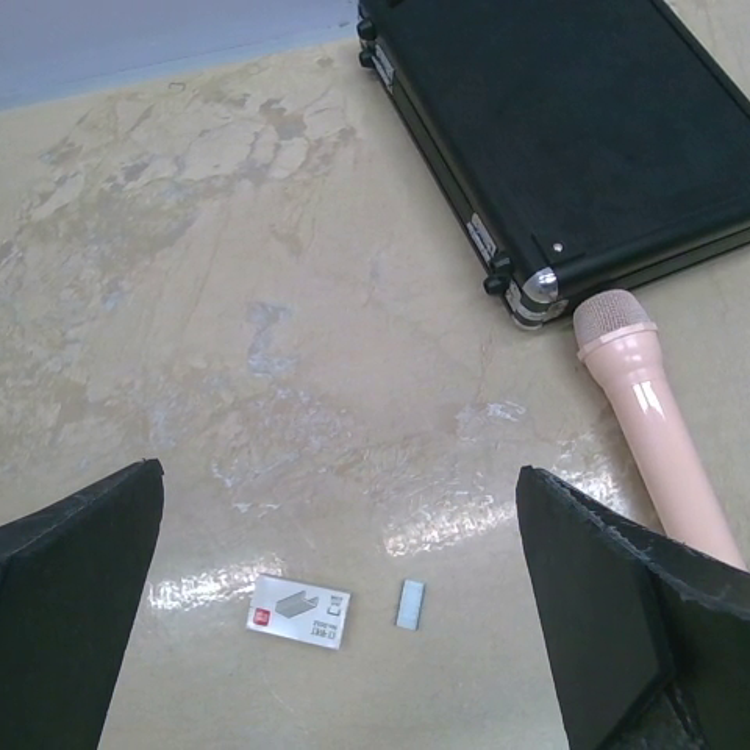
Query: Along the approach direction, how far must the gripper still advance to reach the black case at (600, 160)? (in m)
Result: Roughly 0.283 m ahead of the tips.
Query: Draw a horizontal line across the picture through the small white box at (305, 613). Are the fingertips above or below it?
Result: The fingertips appear above the small white box at (305, 613) in the picture.
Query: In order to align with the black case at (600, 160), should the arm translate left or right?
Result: Right, no doubt.
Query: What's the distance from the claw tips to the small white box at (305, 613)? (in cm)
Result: About 21.7 cm straight-line.
